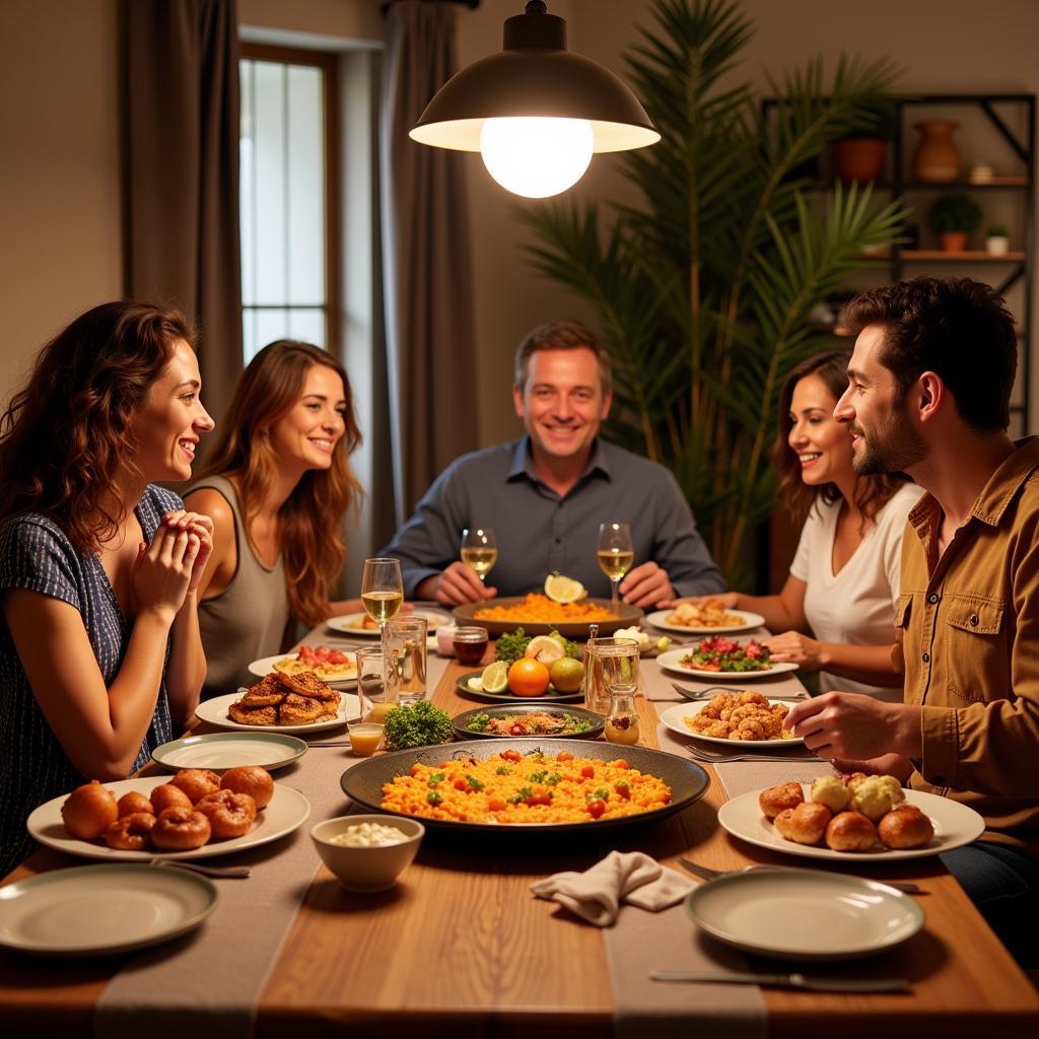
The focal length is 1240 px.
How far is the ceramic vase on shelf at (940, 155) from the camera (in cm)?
571.1
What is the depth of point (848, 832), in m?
1.462
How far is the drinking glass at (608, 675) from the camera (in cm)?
204.1
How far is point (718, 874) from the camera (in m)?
1.426
